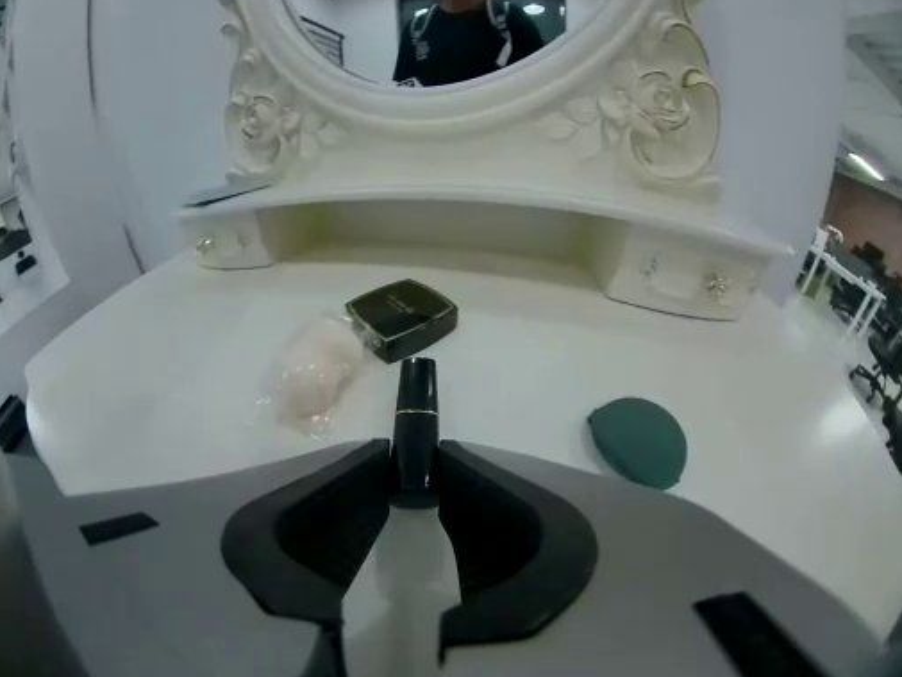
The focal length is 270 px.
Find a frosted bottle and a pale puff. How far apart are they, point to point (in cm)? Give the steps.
Frosted bottle: at (417, 404), depth ≈ 12.2 cm
Pale puff: at (315, 372), depth ≈ 13.3 cm
Difference in the image plane ≈ 5.5 cm
Depth difference = 13.3 - 12.2 = 1.1 cm
Straight-line distance = sqrt(difference in the image plane^2 + depth difference^2) = sqrt(5.5^2 + 1.1^2) = 5.6 cm
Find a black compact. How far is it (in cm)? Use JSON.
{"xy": [402, 318], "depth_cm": 18.4}
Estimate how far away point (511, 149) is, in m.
0.272
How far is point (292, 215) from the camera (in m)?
0.330
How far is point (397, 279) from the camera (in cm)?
27.6
